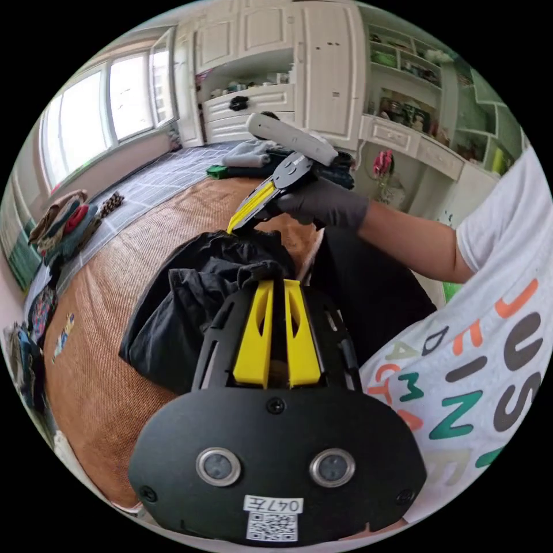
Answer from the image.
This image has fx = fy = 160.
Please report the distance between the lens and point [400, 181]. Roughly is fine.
143 centimetres.

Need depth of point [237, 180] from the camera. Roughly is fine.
That's 80 centimetres.

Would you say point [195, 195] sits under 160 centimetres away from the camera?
yes

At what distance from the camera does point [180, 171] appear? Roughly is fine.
About 110 centimetres from the camera.

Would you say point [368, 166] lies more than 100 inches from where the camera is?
no

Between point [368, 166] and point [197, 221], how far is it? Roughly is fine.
Around 165 centimetres, point to point.

